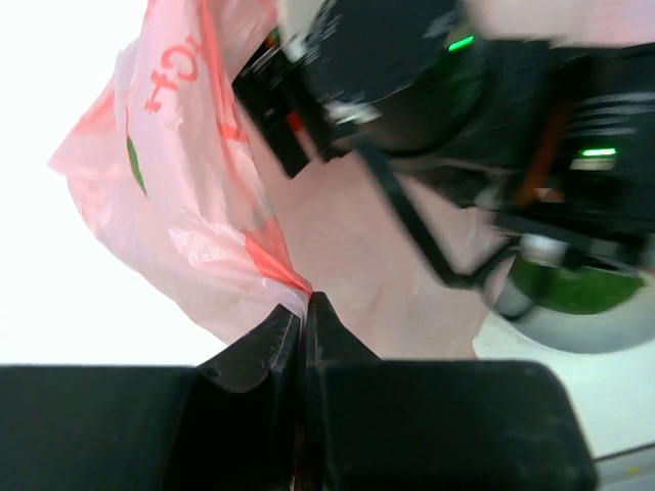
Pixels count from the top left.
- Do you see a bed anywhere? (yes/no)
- no
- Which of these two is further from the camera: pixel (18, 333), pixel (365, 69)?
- pixel (18, 333)
